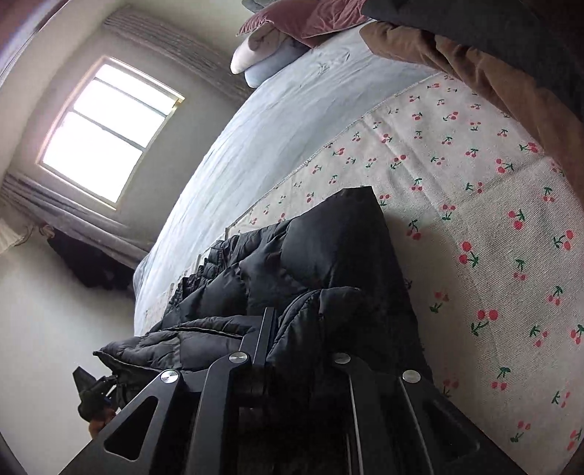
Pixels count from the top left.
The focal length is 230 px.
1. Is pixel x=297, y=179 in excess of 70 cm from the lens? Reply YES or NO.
NO
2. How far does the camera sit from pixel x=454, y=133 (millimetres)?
147 mm
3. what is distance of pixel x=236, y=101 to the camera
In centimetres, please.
186.0 cm
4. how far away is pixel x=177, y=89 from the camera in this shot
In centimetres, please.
161.4 cm
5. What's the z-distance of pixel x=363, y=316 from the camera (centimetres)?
10.5 cm
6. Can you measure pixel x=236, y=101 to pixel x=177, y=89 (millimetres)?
614 mm
